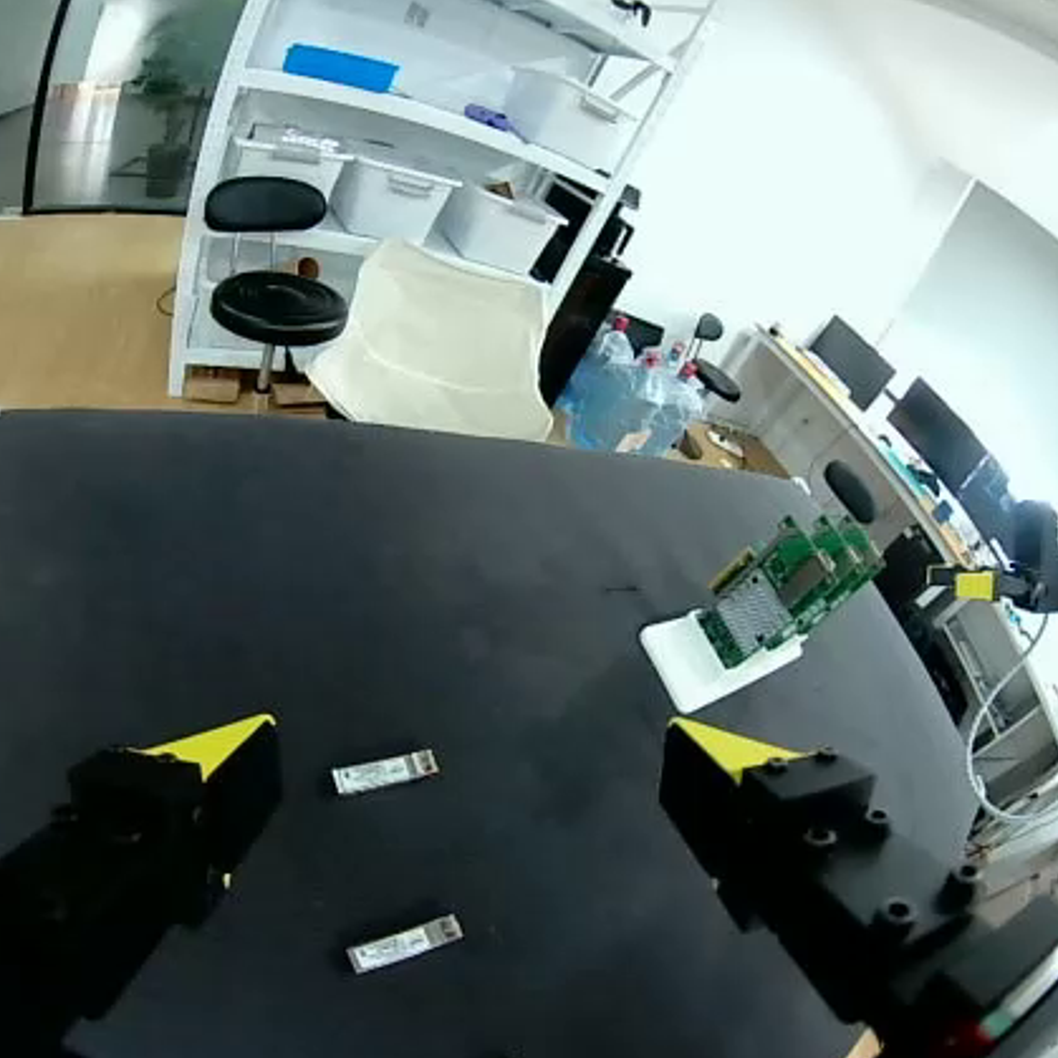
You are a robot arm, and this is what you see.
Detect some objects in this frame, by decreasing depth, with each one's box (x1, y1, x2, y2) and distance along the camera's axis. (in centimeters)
- black computer monitor: [808, 316, 894, 409]; 250.8 cm
- black stool: [689, 313, 742, 404]; 234.5 cm
- clear plastic water bottle: [556, 316, 634, 417]; 206.4 cm
- clear plastic water bottle: [641, 364, 704, 457]; 205.0 cm
- clear plastic water bottle: [603, 348, 672, 455]; 202.1 cm
- black stool: [823, 460, 876, 525]; 193.6 cm
- white plastic storage bin: [439, 187, 568, 275]; 134.0 cm
- beige chair: [306, 240, 550, 442]; 127.7 cm
- white plastic storage bin: [331, 154, 462, 242]; 117.4 cm
- white plastic storage bin: [505, 66, 636, 169]; 110.2 cm
- white storage shelf: [240, 68, 609, 192]; 100.4 cm
- black stool: [205, 177, 348, 394]; 97.6 cm
- white plastic storage bin: [232, 126, 354, 197]; 95.6 cm
- white plastic stand: [639, 609, 805, 715]; 41.1 cm
- green circuit board: [699, 515, 884, 667]; 33.5 cm

